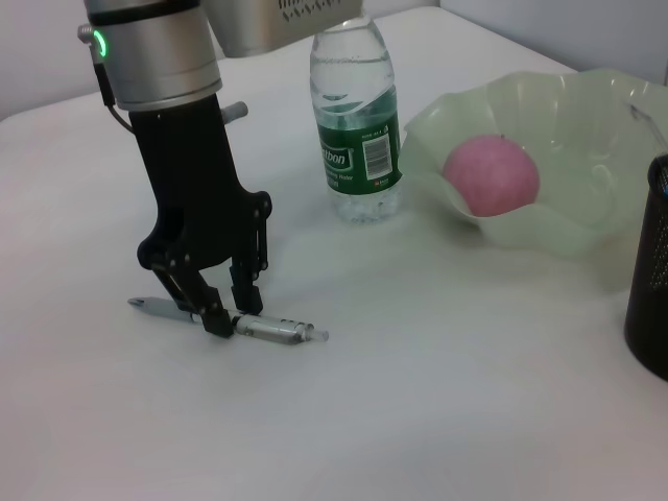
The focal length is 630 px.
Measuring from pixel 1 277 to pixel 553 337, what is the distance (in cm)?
40.9

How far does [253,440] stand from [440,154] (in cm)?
26.6

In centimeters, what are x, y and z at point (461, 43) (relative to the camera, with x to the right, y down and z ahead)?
(14.4, -25.1, 76.1)

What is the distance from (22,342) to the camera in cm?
43.0

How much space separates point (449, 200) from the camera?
0.412 m

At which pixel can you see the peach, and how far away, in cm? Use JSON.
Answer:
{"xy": [491, 175], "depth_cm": 42.5}

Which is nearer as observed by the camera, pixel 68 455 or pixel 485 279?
pixel 68 455

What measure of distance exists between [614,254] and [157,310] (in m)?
0.305

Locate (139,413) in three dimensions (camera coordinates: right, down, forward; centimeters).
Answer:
(-11.6, 9.3, 36.5)

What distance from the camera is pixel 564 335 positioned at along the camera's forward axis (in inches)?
14.46

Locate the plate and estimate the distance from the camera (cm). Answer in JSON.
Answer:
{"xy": [585, 116], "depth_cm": 50.7}

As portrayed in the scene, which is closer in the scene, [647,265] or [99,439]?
[647,265]

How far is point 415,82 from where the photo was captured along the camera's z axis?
0.689 metres

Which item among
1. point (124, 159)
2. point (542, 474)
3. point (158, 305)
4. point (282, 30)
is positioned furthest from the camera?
point (124, 159)

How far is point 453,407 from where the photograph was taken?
0.337 m

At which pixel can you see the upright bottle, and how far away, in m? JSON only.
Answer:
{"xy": [355, 125], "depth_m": 0.435}

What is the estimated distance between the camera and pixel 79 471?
33.9 centimetres

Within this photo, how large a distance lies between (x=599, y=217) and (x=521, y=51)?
0.333 metres

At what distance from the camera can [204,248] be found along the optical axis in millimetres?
350

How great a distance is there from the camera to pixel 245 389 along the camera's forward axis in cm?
36.8
